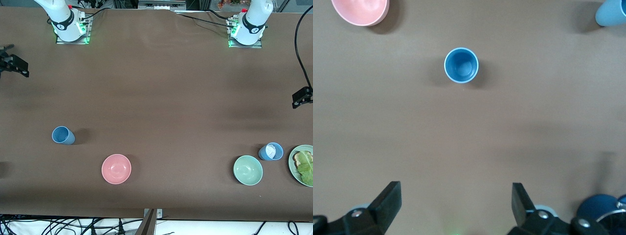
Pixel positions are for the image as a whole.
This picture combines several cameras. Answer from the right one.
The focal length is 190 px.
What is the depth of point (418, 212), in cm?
64.8
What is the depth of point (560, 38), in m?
0.513
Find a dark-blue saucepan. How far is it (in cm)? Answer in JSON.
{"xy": [599, 208], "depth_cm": 56.8}
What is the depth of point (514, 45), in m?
0.519
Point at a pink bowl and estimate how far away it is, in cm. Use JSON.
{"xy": [361, 9], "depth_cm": 48.9}
